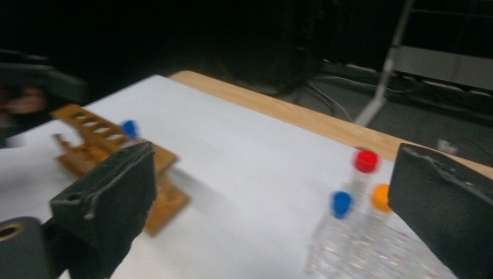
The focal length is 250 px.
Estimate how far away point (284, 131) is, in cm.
46.4
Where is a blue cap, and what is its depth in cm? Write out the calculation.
Position in the image: (341, 198)
Endpoints: (339, 219), (343, 192)
Size in the image = √((343 − 339)² + (219 − 192)²) = 27 px
True size ≈ 2.2 cm
Depth = focal length × true size ÷ size in the image = 250 × 2.2 ÷ 27 = 20.4 cm
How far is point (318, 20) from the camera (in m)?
1.634
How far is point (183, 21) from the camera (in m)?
1.411
